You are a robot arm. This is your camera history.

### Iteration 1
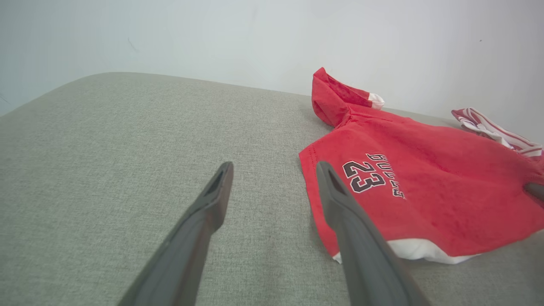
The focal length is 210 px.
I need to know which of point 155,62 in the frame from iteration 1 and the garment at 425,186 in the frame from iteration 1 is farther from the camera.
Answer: point 155,62 in the frame from iteration 1
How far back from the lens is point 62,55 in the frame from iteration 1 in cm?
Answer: 54.6 centimetres

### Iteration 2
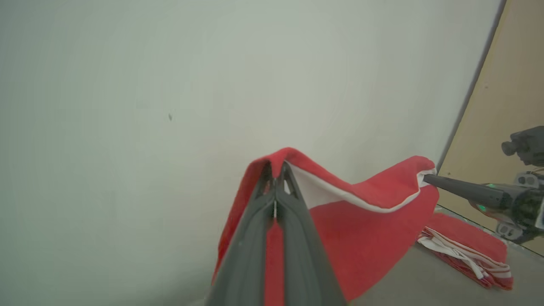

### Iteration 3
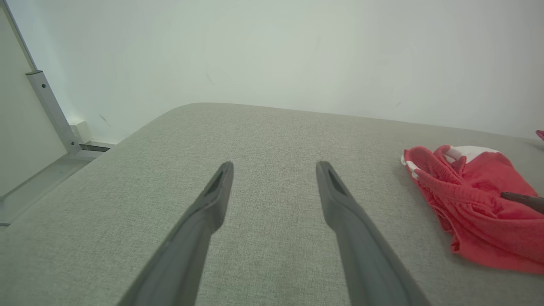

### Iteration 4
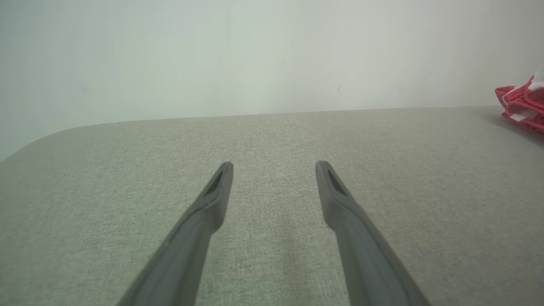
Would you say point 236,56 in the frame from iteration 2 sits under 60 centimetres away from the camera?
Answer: yes
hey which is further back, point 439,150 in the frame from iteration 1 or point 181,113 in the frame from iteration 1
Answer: point 181,113 in the frame from iteration 1
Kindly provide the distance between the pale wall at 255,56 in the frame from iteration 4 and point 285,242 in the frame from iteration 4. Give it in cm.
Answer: 44.1 centimetres
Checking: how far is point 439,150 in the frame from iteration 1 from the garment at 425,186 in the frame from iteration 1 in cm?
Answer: 6.0 centimetres
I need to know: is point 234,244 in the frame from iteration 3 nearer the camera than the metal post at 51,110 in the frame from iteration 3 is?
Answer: yes
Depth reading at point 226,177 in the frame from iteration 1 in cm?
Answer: 9.6 centimetres
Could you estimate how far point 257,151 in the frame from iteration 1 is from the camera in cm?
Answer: 25.6 centimetres
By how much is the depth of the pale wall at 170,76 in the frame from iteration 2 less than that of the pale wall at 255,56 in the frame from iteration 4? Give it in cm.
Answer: 17.3 centimetres
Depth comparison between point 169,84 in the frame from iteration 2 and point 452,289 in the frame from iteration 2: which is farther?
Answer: point 452,289 in the frame from iteration 2
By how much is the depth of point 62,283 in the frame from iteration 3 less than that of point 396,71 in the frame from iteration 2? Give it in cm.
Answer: 44.2 centimetres
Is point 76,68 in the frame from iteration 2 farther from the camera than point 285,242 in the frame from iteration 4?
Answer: yes
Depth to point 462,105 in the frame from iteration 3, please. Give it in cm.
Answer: 58.8 centimetres
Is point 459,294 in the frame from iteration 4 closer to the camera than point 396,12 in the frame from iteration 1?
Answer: yes
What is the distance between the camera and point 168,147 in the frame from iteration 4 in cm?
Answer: 26.2 centimetres
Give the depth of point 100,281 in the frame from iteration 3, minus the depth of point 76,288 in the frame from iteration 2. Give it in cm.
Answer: -12.3 centimetres
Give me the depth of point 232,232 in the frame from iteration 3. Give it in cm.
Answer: 21.3 centimetres
